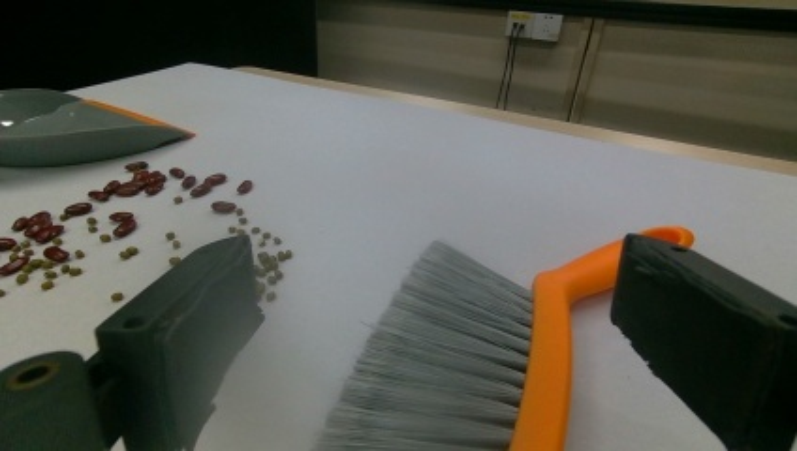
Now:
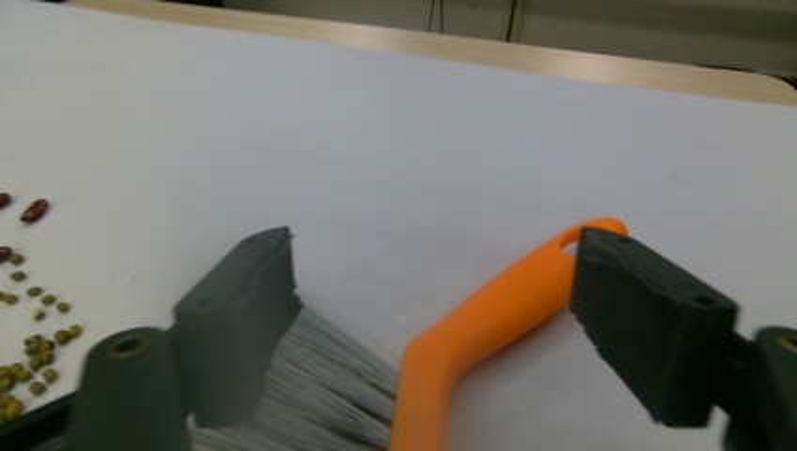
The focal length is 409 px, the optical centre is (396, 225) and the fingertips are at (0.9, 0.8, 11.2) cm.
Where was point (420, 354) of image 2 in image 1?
[545, 281]
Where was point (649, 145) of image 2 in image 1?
[711, 194]
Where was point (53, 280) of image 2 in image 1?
[265, 225]
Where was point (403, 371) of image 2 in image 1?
[533, 288]
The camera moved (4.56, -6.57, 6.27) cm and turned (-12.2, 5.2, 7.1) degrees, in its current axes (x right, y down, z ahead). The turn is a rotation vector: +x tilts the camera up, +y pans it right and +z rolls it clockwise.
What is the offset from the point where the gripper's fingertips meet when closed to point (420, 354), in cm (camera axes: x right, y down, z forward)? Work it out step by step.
In image 1: (545, 281)
Lens distortion: small
Without the rotation = (545, 281) rotated by (12.2, -5.2, -7.1) degrees = (504, 177)
Disparity in y = 177 - 354 = -177 px
Pixels from centre = 177 - 225 = -48 px
Depth = (focal length · move down - pixels from centre · move ahead) / disparity = (409 · (-6.57) - (-48) · 6.27) / (-177) = (-2687.13 - (-300.96)) / (-177) = -2386.17 / (-177) = 13.5 cm
Right of the camera = (x - centre x) · depth / focal length = (420 - 396) · 13.5 / 409 = 0.8 cm
Down from the camera = (y - centre y) · depth / focal length = (354 - 225) · 13.5 / 409 = 4.3 cm
From the fingertips = (right, down, depth) - fingertips = (0.8, 4.3, 13.5) - (0.9, 0.8, 11.2) = (-0.1, 3.5, 2.3) cm
Is that point where the fingertips would close? no
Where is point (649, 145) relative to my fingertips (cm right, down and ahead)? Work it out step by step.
In image 1: (711, 194)
Lens distortion: small
Without the rotation = (711, 194) rotated by (12.2, -5.2, -7.1) degrees = (658, 72)
Disparity in y = 72 - 145 = -73 px
Pixels from centre = 72 - 225 = -153 px
Depth = (focal length · move down - pixels from centre · move ahead) / disparity = (409 · (-6.57) - (-153) · 6.27) / (-73) = (-2687.13 - (-959.31)) / (-73) = -1727.82 / (-73) = 23.7 cm
Right of the camera ≈ 14.8 cm
Down from the camera ≈ -4.7 cm
From the fingertips = (right, down, depth) - fingertips = (14.8, -4.7, 23.7) - (0.9, 0.8, 11.2) = (13.9, -5.5, 12.5) cm
Is that point where the fingertips would close? no
